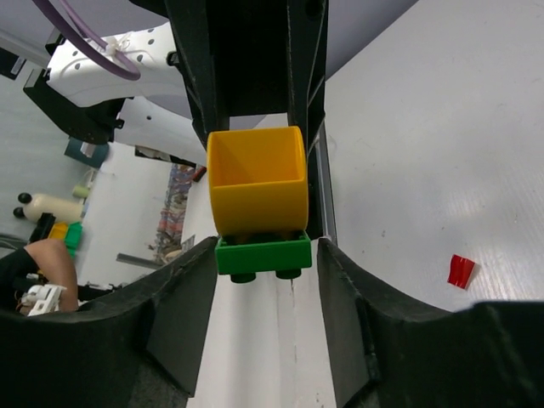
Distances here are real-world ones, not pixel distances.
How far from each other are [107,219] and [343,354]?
2607 mm

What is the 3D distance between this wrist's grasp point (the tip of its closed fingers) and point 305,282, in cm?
42.0

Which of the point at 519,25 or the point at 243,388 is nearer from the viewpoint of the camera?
the point at 519,25

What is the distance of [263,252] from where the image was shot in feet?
0.363

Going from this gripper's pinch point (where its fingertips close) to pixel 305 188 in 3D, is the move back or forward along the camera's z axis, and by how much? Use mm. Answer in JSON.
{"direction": "back", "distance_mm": 41}

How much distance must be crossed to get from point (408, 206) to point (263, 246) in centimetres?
38.4

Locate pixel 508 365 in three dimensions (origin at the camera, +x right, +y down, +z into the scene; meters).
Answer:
(0.021, 0.015, 0.030)

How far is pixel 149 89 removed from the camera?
357 millimetres

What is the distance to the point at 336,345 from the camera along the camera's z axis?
0.094m

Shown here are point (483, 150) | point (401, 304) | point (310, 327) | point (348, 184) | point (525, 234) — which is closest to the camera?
point (401, 304)

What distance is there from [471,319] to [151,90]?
38.3 cm

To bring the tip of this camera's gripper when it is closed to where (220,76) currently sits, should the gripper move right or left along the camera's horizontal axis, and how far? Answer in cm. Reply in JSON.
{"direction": "left", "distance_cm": 2.3}

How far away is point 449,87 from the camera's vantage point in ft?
1.520

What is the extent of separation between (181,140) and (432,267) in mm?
376

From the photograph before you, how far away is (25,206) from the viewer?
220.7 centimetres

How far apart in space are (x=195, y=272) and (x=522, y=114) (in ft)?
1.378

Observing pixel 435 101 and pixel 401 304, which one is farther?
pixel 435 101

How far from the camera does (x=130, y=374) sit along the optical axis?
0.212ft

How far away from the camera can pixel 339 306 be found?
8.8 cm

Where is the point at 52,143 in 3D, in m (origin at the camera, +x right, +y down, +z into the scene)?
(-1.663, -0.432, 2.423)

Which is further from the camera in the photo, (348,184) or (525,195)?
(348,184)

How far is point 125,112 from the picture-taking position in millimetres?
445

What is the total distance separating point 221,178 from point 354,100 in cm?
56.2

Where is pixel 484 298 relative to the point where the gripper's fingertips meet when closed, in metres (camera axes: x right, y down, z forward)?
(0.217, 0.081, 0.190)

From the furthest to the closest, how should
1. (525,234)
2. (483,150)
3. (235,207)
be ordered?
(483,150) > (525,234) > (235,207)

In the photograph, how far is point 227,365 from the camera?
2.150 feet

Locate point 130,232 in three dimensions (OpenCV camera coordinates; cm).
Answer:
(-108.7, 22.2, 243.6)
